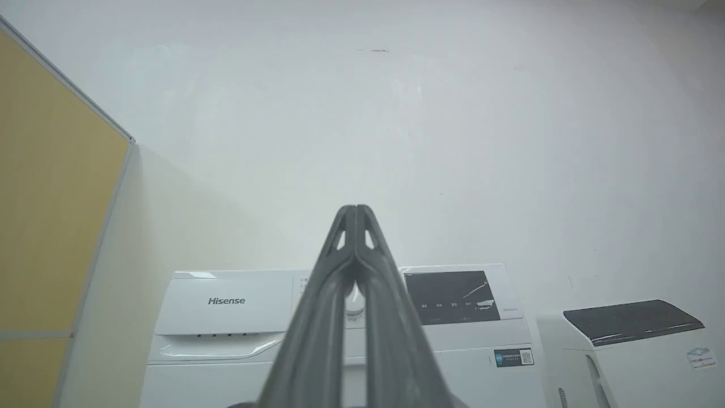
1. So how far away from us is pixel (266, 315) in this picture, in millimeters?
433 mm.
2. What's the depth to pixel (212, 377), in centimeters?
About 38.7 cm.
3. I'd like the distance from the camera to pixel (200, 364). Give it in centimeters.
The depth is 39.2 cm.
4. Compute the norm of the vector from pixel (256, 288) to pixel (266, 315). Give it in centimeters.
Roughly 4.7 cm in a straight line.
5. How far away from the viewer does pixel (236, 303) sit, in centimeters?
Estimated at 43.4 cm.
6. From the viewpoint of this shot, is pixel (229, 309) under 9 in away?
no
